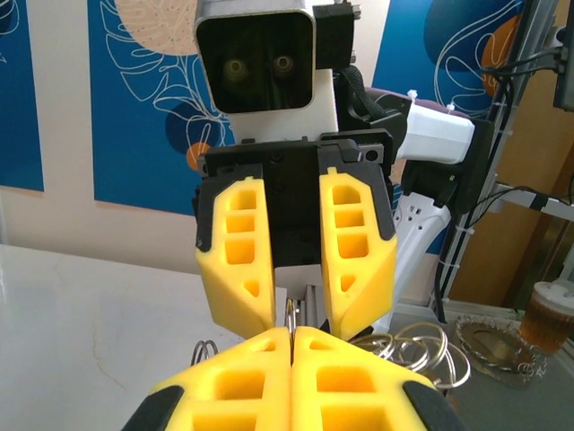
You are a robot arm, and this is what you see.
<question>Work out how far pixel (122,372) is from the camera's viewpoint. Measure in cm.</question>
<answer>I'd say 51.8 centimeters.</answer>
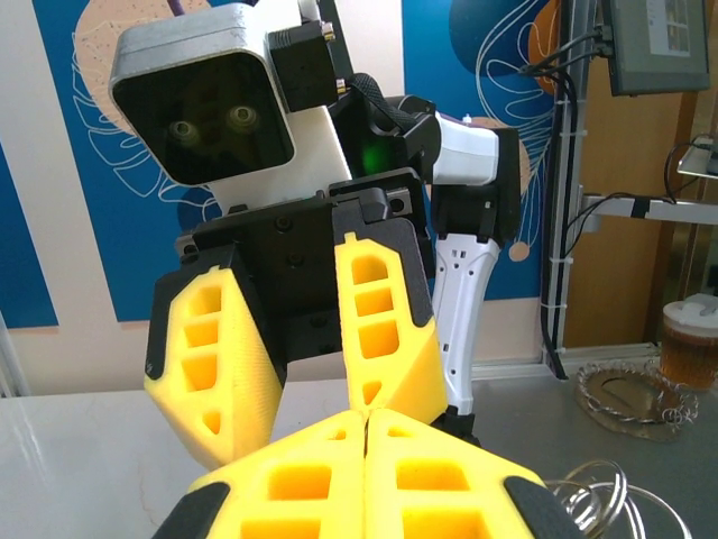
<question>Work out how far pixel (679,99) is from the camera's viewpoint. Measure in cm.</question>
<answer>I'd say 86.9 centimeters.</answer>
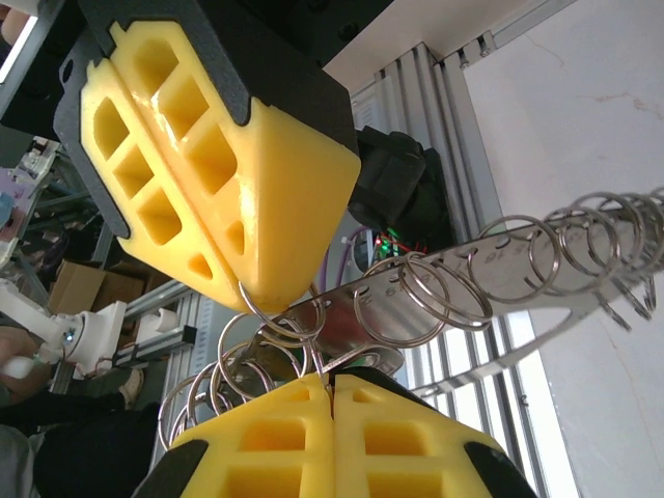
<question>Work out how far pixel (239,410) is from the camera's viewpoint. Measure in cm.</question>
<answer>I'd say 7.4 centimeters.</answer>
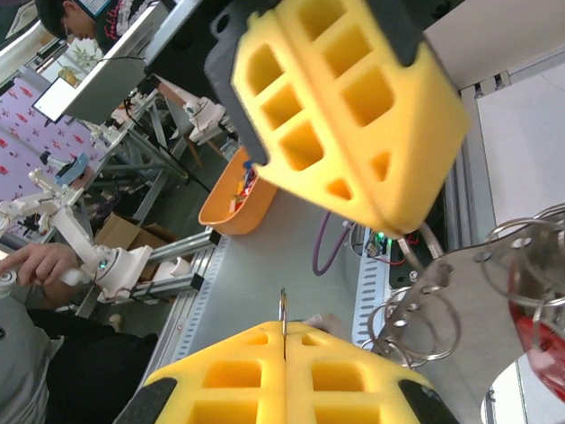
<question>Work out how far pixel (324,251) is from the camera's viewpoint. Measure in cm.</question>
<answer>I'd say 55.2 centimeters.</answer>
